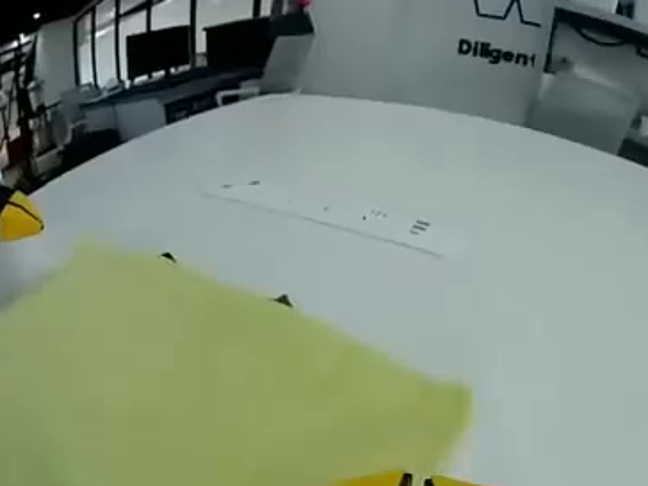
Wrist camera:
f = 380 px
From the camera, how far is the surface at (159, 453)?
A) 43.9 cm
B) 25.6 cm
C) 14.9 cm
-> C
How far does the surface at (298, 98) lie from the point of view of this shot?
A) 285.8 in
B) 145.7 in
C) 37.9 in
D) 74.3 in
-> C
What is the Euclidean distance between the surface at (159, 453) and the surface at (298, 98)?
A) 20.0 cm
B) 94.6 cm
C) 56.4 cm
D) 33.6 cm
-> B
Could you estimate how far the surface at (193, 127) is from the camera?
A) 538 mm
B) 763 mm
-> B
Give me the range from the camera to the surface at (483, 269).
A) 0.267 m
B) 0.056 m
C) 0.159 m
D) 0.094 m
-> A
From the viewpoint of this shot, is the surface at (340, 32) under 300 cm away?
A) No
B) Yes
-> B
